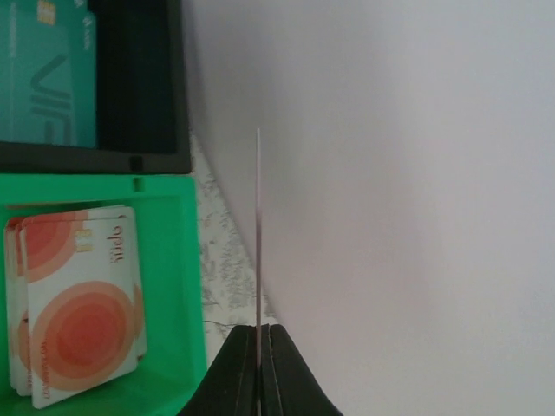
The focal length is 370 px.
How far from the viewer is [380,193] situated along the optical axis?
0.25m

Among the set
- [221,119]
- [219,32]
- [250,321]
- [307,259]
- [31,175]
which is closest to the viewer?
[31,175]

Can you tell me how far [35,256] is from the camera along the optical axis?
0.539 ft

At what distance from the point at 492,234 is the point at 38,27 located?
0.900 ft

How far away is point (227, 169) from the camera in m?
0.31

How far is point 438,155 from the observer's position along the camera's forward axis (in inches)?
8.51

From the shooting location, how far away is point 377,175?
24.2 cm

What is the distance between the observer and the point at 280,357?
0.234 ft

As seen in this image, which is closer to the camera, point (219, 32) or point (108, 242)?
point (108, 242)

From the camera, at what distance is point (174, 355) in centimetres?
19.8

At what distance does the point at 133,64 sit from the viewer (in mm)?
201

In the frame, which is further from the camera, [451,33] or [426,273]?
[426,273]

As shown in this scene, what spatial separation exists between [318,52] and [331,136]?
0.171 ft

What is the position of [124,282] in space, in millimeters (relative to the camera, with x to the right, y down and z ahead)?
(-84, 41, 199)

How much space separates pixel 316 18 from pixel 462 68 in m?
0.08

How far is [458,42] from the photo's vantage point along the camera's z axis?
0.602 ft

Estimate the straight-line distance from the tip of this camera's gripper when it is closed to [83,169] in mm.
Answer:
105

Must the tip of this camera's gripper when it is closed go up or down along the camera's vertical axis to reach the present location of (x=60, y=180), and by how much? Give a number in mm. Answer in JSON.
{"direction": "up", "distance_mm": 45}

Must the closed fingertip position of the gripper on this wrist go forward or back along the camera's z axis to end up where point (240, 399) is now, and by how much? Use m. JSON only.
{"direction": "back", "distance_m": 0.035}

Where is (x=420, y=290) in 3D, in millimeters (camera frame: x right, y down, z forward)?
(102, 60, 273)

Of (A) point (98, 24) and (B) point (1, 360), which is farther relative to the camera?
(A) point (98, 24)

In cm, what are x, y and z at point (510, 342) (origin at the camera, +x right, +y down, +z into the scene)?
(15.6, 9.1, 25.7)

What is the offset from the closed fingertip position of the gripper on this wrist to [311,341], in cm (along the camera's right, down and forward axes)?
(3.8, 10.0, 28.1)

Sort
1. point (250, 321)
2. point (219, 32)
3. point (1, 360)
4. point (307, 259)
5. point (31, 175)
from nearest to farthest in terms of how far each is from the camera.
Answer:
1. point (31, 175)
2. point (1, 360)
3. point (219, 32)
4. point (307, 259)
5. point (250, 321)

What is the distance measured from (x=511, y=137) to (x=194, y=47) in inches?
8.09

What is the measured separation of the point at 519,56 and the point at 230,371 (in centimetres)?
18.8

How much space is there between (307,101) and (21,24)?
0.529 feet
